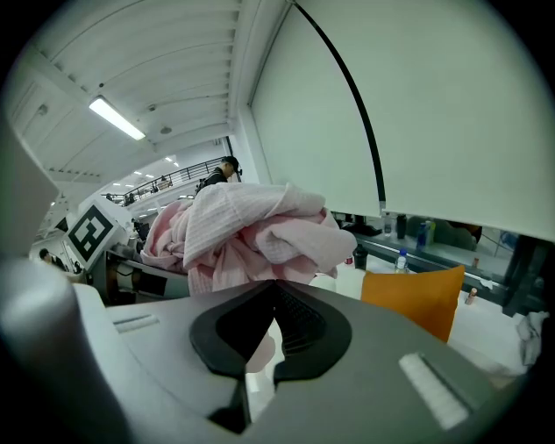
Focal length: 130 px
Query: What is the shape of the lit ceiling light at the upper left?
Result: It is a long, narrow rectangle.
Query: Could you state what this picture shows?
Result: The picture shows a wide-angle view from a gripper facing a bundle of pale pink fabric in a large indoor workspace.
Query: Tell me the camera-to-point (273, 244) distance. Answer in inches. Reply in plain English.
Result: Along the camera's viewing axis, point (273, 244) is 4.3in out.
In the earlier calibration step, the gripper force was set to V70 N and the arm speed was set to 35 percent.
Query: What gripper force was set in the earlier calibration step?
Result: V70 N
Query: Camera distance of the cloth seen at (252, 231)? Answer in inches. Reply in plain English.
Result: Measured from the camera, the cloth seen at (252, 231) is 4.4in away.
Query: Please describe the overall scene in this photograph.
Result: A gripper with black fingertips is positioned near a crumpled pale pink cloth inside a large indoor space with a white ceiling and bright lights. An orange item and several small objects lie to the right beneath a large pale panel. A dark-haired person is visible in the background.
